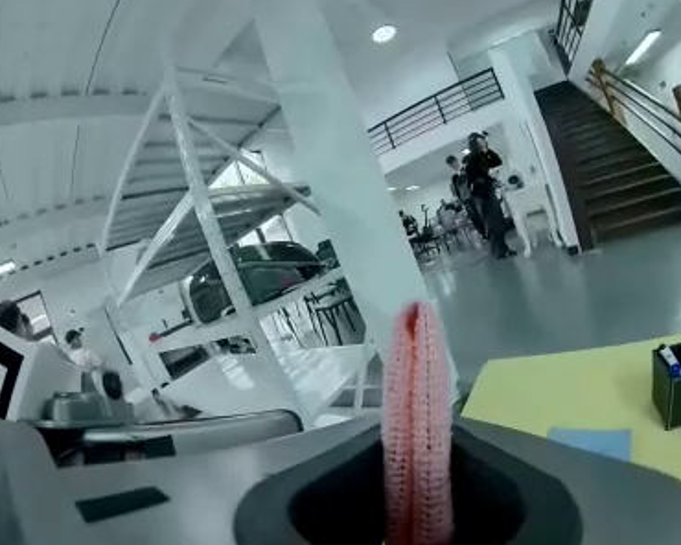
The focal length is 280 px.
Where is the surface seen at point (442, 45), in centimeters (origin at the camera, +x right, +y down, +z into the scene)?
(191.4, -501.5, 486.4)

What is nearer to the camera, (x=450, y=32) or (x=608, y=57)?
(x=608, y=57)

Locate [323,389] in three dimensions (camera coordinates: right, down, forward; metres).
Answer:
(-0.085, 0.477, 1.119)

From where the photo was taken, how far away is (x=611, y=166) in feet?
7.09

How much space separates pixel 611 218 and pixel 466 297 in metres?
1.72

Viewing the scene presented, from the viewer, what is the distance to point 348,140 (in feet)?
3.54

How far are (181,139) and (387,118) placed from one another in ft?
21.76

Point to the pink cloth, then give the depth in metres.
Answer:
(415, 371), 0.083 metres

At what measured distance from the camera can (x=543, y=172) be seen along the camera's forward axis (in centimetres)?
223.4

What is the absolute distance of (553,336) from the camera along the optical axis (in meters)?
1.22

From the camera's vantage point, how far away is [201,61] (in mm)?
1644

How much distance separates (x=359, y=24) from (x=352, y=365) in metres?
6.27

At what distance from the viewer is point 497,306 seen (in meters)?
1.91

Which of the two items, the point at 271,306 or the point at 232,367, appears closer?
the point at 271,306

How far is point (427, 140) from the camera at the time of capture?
19.452 feet

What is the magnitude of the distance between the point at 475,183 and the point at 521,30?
4567 mm

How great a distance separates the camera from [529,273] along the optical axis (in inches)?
86.17

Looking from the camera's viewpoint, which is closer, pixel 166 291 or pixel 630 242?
pixel 630 242
